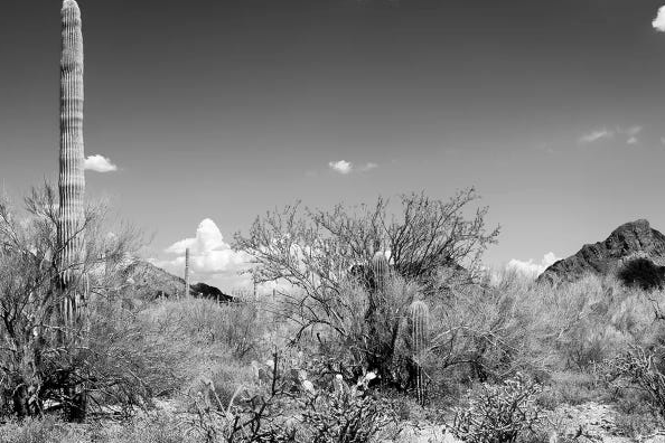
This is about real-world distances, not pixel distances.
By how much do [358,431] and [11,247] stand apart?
240 inches

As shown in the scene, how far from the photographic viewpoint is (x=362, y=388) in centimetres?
1165

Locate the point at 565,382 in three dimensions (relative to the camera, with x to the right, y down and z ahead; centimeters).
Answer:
(525, 362, 1485)

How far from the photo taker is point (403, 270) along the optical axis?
47.8ft

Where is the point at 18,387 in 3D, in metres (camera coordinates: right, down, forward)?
(-4.26, 2.26, 9.02)

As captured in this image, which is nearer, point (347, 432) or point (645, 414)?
point (347, 432)

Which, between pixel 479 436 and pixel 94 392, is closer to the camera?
pixel 479 436

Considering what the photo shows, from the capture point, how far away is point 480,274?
53.5ft

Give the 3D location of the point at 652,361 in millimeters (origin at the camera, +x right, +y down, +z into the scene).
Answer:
(5751, 2530, 11870)

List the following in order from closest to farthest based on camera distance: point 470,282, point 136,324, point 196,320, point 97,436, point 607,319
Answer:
point 97,436, point 136,324, point 470,282, point 196,320, point 607,319

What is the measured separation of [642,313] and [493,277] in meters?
7.69

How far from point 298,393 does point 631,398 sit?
673cm

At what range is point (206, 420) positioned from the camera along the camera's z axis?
840 centimetres

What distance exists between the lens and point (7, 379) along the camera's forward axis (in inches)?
359

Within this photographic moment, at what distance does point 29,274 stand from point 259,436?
4424mm

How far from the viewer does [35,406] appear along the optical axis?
9.27m

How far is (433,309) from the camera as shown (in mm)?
14116

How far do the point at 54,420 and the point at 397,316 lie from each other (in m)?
6.40

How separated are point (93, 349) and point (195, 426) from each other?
3.28 metres

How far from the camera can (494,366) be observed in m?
14.7

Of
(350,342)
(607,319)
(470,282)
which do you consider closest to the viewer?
(350,342)

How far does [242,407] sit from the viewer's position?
7965mm
